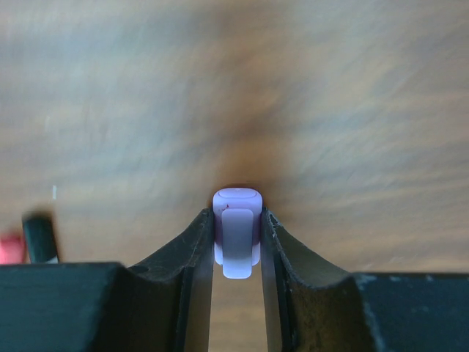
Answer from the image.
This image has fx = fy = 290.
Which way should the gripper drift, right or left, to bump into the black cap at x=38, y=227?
Left.
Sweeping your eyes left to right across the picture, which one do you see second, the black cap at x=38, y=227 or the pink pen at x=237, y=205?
The pink pen.
